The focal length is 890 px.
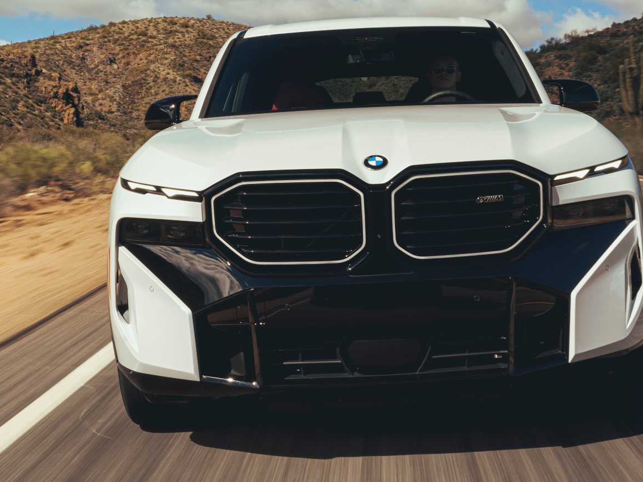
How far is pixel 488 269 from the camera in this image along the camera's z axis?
3.12 meters

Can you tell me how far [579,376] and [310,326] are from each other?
1003 millimetres

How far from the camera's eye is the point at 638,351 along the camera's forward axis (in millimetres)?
3381

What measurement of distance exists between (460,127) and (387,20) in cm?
217

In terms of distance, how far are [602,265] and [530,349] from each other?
409 millimetres

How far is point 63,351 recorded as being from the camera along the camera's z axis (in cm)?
523

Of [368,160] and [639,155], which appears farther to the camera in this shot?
[639,155]

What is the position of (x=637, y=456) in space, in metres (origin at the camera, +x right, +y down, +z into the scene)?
(1.15, 0.78, 3.21)

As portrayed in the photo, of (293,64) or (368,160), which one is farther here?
(293,64)

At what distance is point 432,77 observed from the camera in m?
5.14

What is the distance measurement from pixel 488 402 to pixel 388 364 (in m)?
0.40

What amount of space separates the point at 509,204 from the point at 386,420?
1082mm

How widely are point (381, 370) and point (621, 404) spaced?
1.08 metres

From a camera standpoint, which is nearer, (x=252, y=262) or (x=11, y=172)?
(x=252, y=262)

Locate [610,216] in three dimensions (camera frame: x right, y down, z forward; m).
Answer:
(1.09, -0.09, 3.26)

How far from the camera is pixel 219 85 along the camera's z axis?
16.3 ft

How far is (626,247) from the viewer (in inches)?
128

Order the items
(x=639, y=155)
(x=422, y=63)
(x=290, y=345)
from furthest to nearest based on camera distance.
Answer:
(x=639, y=155)
(x=422, y=63)
(x=290, y=345)

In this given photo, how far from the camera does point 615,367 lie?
330 centimetres

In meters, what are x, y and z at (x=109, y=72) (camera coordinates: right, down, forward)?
(-16.67, -13.31, 70.57)

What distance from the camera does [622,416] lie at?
11.7 feet

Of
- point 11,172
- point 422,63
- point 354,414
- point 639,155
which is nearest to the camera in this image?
point 354,414

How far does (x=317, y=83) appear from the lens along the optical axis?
18.0 feet
